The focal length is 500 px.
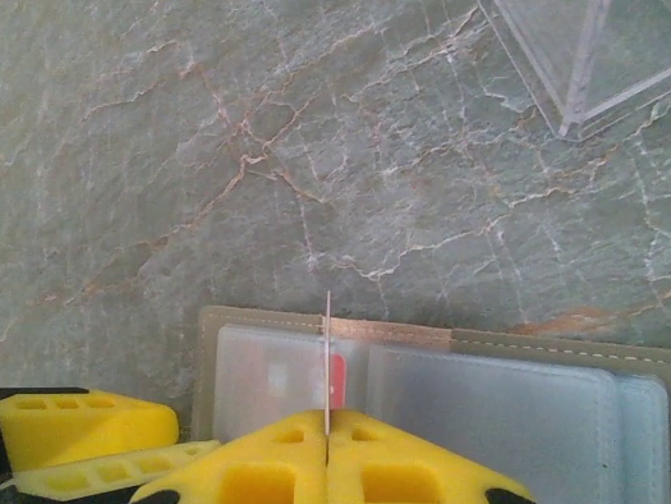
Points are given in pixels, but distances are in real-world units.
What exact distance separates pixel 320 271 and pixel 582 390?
0.281 feet

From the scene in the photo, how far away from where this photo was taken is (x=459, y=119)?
0.141 metres

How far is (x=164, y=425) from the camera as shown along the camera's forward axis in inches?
7.61

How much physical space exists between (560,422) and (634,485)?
18 millimetres

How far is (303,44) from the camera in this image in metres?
0.183

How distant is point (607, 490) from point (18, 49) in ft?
1.442

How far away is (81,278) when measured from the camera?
0.263m

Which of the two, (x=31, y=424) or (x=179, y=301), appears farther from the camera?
(x=179, y=301)

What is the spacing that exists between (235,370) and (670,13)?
0.164 m

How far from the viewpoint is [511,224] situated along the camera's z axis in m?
0.129

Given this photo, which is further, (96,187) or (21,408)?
(96,187)

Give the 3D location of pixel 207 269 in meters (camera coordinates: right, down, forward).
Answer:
(-0.051, 0.007, 0.200)

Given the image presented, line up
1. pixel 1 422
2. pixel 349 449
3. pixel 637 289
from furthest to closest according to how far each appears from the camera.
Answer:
1. pixel 1 422
2. pixel 637 289
3. pixel 349 449

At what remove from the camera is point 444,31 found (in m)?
0.147

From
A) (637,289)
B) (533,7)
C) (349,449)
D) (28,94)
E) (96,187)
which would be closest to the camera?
(349,449)

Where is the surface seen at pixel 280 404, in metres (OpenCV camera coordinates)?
(-0.018, 0.051, 0.166)

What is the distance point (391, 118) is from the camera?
155 mm

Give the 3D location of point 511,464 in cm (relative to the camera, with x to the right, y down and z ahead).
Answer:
(4.0, 4.9, 11.4)

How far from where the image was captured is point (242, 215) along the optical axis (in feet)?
0.629

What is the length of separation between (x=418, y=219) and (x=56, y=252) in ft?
0.761

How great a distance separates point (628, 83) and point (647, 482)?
0.088 m

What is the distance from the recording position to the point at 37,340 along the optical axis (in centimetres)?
28.7

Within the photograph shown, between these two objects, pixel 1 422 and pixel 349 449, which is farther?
pixel 1 422
